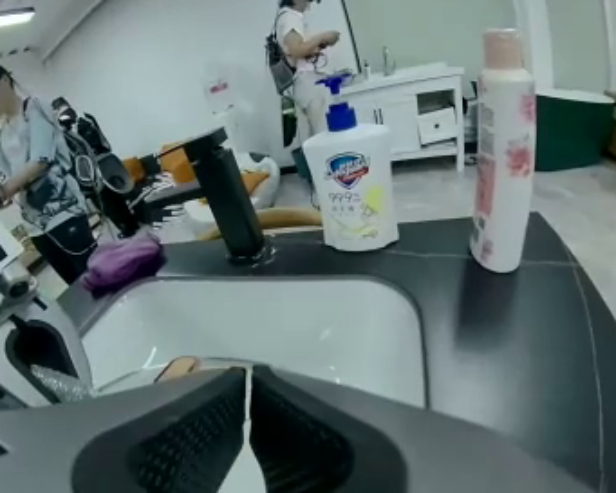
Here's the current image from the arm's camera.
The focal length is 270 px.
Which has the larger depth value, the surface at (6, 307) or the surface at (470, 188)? the surface at (470, 188)
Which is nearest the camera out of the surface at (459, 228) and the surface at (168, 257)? the surface at (459, 228)
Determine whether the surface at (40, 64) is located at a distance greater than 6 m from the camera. no
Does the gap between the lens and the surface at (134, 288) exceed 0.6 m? no
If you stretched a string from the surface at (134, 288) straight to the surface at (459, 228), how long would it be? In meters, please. 0.488 m
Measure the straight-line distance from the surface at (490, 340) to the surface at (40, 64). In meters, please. 5.323 m
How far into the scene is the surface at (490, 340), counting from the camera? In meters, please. 0.210 m
